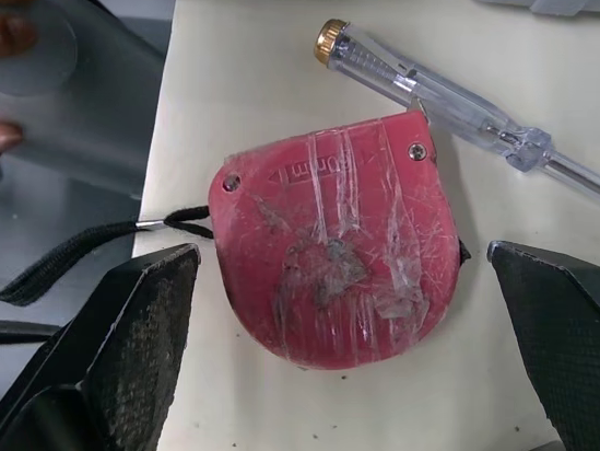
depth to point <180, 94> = 0.13 m.
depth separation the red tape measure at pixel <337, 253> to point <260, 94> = 0.03 m.
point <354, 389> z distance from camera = 0.11 m.
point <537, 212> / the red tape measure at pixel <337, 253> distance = 0.06 m.
